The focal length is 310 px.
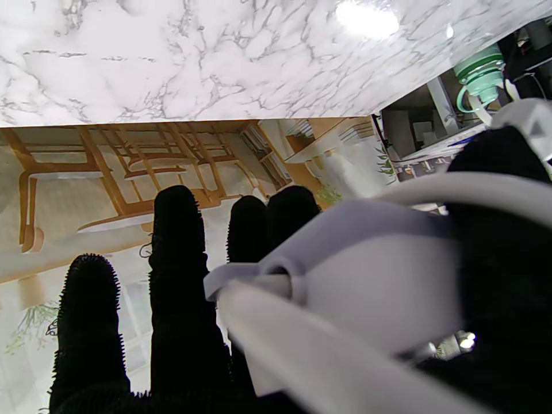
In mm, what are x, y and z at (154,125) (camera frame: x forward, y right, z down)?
(830, -325, -219)

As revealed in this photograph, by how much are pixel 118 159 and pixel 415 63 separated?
64.7 cm

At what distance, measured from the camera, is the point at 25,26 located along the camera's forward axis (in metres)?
0.246

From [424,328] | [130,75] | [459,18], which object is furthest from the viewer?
[459,18]

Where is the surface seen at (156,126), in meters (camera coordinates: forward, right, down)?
(0.830, -0.320, -0.216)

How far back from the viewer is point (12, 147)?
0.566 metres

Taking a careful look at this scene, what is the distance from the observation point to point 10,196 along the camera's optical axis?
0.525m

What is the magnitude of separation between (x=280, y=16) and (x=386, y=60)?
27.7 cm

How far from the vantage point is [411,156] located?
230.8 cm

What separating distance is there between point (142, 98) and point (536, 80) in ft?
2.930

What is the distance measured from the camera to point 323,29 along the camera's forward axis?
399 millimetres

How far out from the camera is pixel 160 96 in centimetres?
41.9

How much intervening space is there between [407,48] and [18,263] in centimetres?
73.2

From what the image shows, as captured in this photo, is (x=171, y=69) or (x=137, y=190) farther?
(x=137, y=190)

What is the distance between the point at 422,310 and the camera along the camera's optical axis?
0.065 meters

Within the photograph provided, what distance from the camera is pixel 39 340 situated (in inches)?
18.37

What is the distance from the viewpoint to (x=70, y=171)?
60.9 centimetres

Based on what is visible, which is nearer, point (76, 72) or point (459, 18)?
point (76, 72)

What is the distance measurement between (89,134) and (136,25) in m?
0.495

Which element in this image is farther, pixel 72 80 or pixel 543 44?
pixel 543 44

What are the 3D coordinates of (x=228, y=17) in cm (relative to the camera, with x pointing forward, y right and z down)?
(32.0, -4.9, -19.4)

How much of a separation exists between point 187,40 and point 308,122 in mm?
954

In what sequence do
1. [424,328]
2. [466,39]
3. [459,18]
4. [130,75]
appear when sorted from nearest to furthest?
[424,328] < [130,75] < [459,18] < [466,39]
